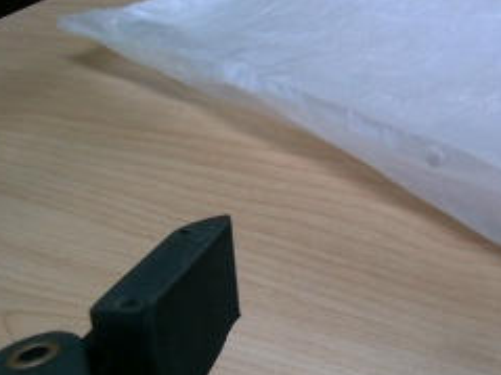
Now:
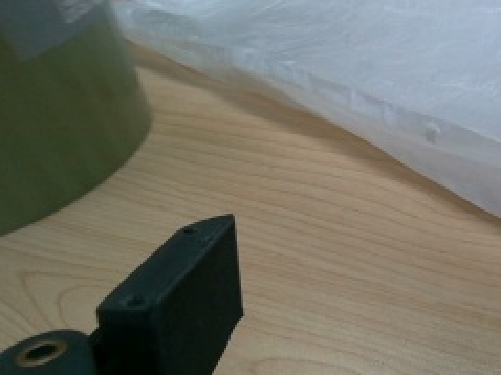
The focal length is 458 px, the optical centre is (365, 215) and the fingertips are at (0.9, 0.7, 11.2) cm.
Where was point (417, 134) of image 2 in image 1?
[419, 158]
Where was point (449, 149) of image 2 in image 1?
[453, 174]
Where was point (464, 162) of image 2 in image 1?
[469, 188]
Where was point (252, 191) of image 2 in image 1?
[246, 219]
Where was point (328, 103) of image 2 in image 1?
[323, 123]
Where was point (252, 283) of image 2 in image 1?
[248, 323]
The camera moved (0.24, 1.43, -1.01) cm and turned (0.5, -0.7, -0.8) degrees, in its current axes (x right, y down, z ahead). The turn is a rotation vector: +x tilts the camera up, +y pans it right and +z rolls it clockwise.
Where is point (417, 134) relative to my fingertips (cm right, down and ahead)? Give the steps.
Match in image 1: (419, 158)
Lens distortion: small
With the camera's turn undone = (419, 158) rotated by (-0.5, 0.7, 0.8) degrees = (425, 163)
Disparity in y = 163 − 134 = 29 px
Pixels from centre = 163 − 215 = -52 px
Depth = (focal length × move down − pixels from centre × move ahead) ÷ disparity = (458 × 1.43 − (-52) × (-1.01)) ÷ 29 = (654.94 − 52.52) ÷ 29 = 602.42 ÷ 29 = 20.8 cm
Right of the camera = (x − centre x) × depth ÷ focal length = (417 − 365) × 20.8 ÷ 458 = 2.4 cm
Down from the camera = (y − centre y) × depth ÷ focal length = (134 − 215) × 20.8 ÷ 458 = -3.7 cm
Offset = (right, down, depth) − fingertips = (2.4, -3.7, 20.8) − (0.9, 0.7, 11.2) = (1.5, -4.4, 9.6) cm
Between the fingers? no
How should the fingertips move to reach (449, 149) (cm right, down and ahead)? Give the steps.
Match in image 1: (453, 174)
Lens distortion: small
With the camera's turn undone = (453, 174) rotated by (-0.5, 0.7, 0.8) degrees = (459, 179)
Disparity in y = 179 − 149 = 30 px
Pixels from centre = 179 − 215 = -36 px
Depth = (focal length × move down − pixels from centre × move ahead) ÷ disparity = (458 × 1.43 − (-36) × (-1.01)) ÷ 30 = (654.94 − 36.36) ÷ 30 = 618.58 ÷ 30 = 20.6 cm
Right of the camera = (x − centre x) × depth ÷ focal length = (449 − 365) × 20.6 ÷ 458 = 3.8 cm
Down from the camera = (y − centre y) × depth ÷ focal length = (149 − 215) × 20.6 ÷ 458 = -3.0 cm
Offset = (right, down, depth) − fingertips = (3.8, -3.0, 20.6) − (0.9, 0.7, 11.2) = (2.9, -3.7, 9.4) cm
Between the fingers? no
